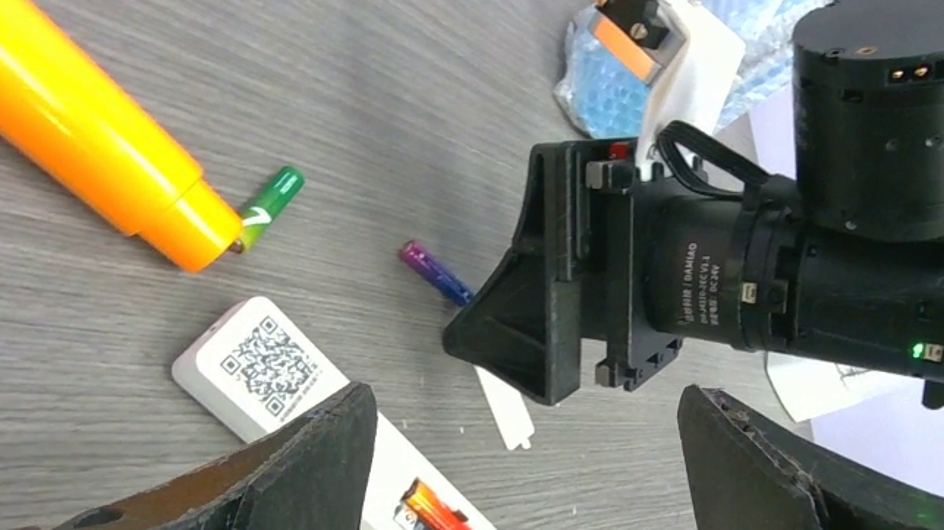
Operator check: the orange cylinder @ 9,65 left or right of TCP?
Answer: left
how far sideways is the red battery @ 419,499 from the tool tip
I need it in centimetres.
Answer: left by 4.8
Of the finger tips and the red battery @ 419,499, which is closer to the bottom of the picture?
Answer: the red battery @ 419,499
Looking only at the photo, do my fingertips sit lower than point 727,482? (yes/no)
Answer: no
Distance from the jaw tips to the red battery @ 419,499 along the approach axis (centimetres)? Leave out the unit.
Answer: 2.6
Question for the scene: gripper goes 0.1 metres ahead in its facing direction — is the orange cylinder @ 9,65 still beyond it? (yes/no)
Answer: no
